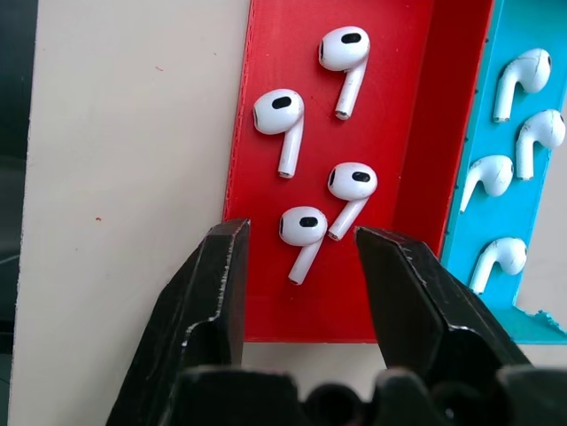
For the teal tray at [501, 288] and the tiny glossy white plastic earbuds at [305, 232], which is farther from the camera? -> the teal tray
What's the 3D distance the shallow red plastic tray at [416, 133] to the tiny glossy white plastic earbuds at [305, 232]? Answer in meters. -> 0.060m
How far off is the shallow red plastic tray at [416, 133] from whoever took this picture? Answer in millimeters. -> 138mm
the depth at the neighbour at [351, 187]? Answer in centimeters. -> 12.9cm
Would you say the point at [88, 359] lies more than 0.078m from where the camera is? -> yes
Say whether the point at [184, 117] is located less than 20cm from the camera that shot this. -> yes
